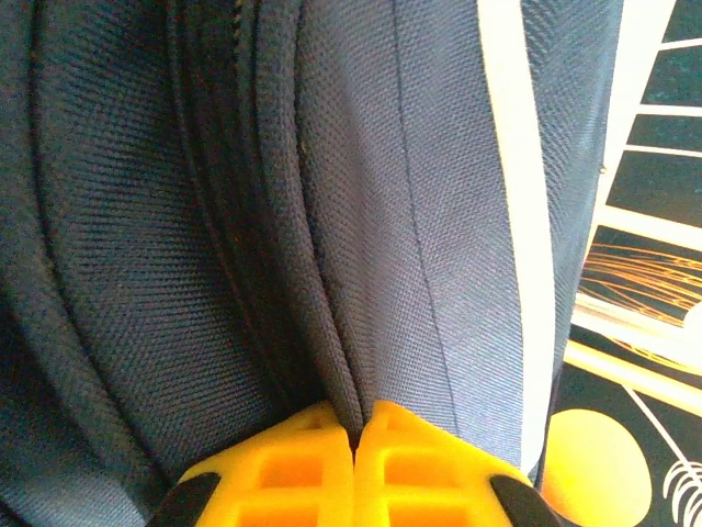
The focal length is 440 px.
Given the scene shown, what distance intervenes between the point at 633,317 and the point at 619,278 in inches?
4.39

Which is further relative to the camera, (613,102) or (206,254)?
(613,102)

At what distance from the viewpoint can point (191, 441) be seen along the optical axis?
7.3 cm

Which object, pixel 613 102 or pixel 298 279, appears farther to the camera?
pixel 613 102

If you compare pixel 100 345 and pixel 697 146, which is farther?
pixel 697 146

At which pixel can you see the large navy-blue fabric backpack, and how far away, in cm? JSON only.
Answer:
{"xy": [111, 276], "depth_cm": 6.2}

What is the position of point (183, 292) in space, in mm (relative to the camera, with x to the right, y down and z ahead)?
(-26, 4, 69)

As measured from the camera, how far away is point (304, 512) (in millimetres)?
59

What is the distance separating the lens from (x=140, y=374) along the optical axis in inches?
2.59

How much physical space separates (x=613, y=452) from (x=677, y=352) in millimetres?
208

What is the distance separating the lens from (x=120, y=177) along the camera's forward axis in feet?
0.201

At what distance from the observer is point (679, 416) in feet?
2.287

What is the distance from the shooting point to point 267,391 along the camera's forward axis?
0.081 m

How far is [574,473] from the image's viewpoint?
2.264 feet

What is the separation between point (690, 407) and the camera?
2.294 ft

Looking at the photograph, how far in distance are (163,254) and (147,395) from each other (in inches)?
0.87

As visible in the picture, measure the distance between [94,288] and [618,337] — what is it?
89.2cm

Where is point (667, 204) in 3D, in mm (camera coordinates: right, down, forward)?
(404, -78, 544)
